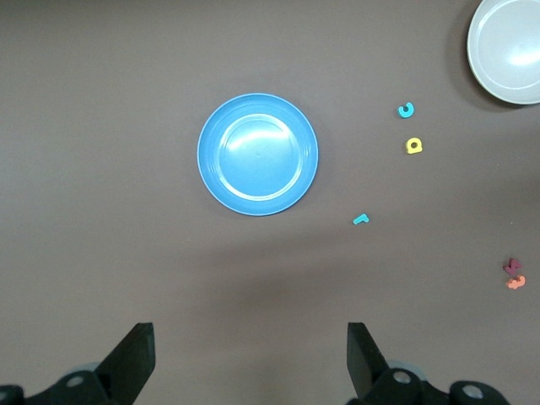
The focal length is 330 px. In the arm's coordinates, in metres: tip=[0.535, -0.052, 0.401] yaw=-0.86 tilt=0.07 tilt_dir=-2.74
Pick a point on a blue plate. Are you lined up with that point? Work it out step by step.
Blue plate: pixel (257, 151)
Where the gripper would land: (271, 208)
Error right in the picture ~ -0.021 m
Error up in the picture ~ 0.096 m
Picture right, in the arm's axes = (cos(yaw), sin(yaw)) = (cos(-0.86), sin(-0.86)) = (0.652, -0.758)
Picture up, in the arm's axes = (-sin(yaw), cos(yaw)) = (0.758, 0.652)
Move = error right * picture right + error up * picture up = -0.021 * (0.652, -0.758) + 0.096 * (0.758, 0.652) = (0.059, 0.079) m
Goal = tip + move = (0.535, -0.052) + (0.059, 0.079) = (0.594, 0.027) m
Length of the move = sqrt(0.059**2 + 0.079**2) = 0.099 m
Lined up (within 0.02 m)? 0.099 >= 0.02, so no
